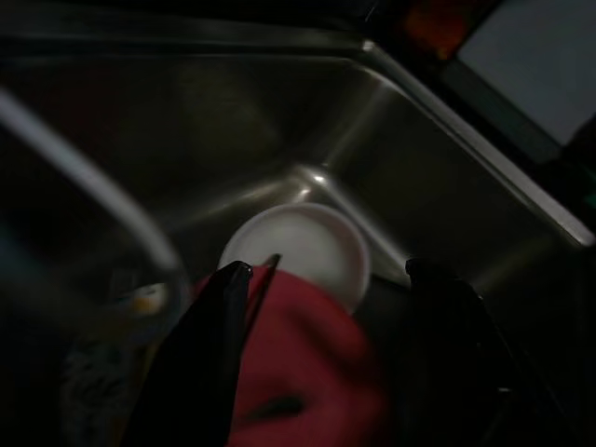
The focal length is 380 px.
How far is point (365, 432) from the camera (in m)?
0.308
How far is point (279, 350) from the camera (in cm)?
32.6
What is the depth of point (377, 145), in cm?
50.5
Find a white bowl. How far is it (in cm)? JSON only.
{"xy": [299, 250], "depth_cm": 41.2}
